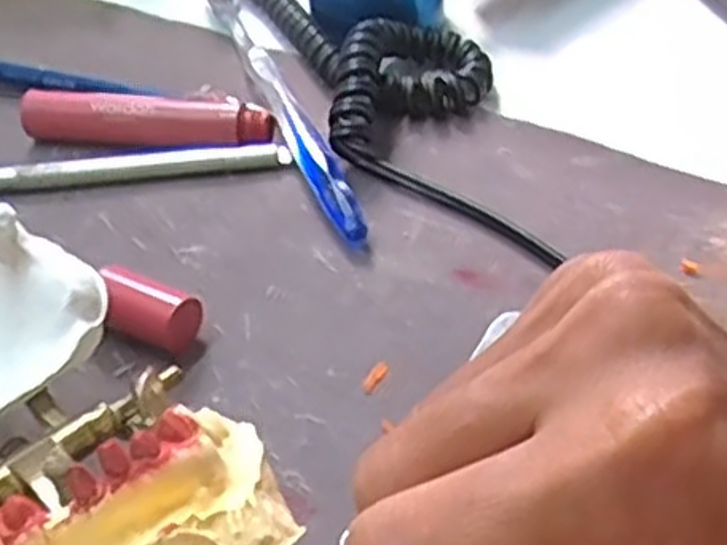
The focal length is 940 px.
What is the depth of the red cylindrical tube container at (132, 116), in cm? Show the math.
Opposite edges: (20, 116), (275, 127)
Physical span ≈ 9.2 cm
Apparent span = √((275 − 20)² + (127 − 116)²) = 255 px
Distance = focal length × physical span / apparent span = 940 × 9.2 / 255 = 33.9 cm
